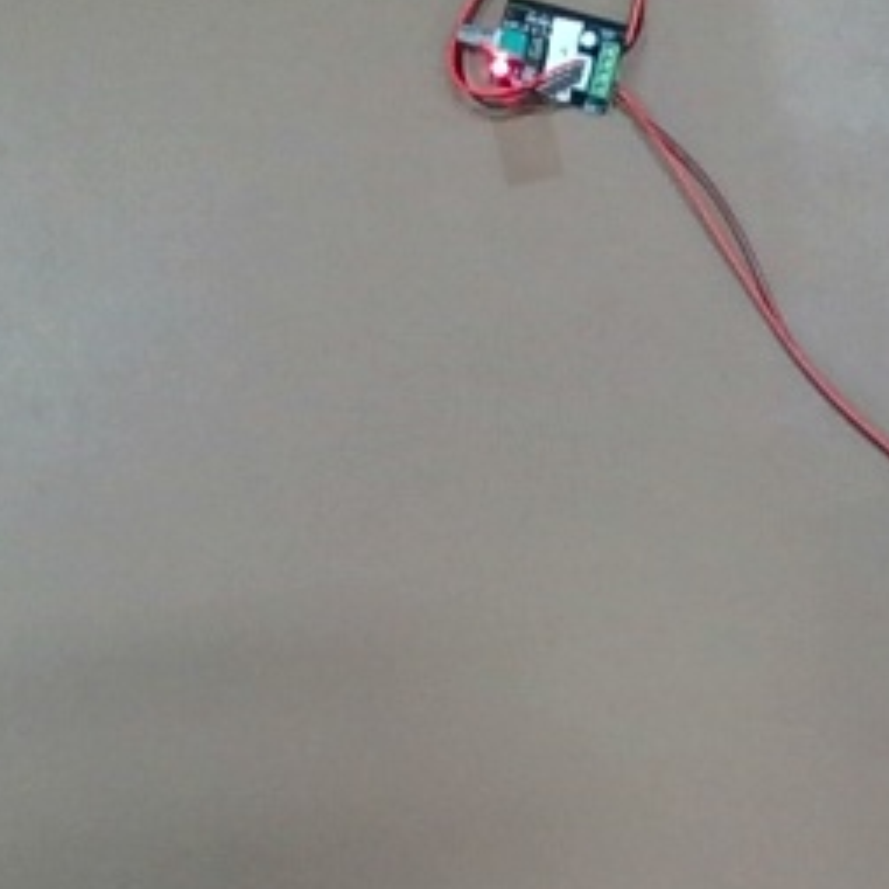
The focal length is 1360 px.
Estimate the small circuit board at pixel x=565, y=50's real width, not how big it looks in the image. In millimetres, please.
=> 33 millimetres wide.
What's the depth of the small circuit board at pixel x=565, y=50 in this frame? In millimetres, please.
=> Close to 528 millimetres.
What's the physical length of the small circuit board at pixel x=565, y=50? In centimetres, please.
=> It's 5.1 centimetres long.
